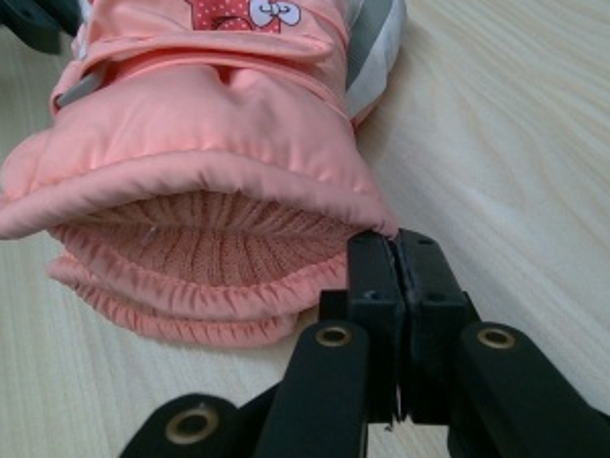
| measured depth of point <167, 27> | 14.2 centimetres. |
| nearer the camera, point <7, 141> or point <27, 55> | Point <7, 141>. |
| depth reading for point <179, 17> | 15.1 centimetres. |
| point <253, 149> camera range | 9.6 centimetres. |
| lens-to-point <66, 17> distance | 21.2 centimetres. |
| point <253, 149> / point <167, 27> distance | 7.3 centimetres. |
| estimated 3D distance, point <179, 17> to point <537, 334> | 16.5 centimetres. |
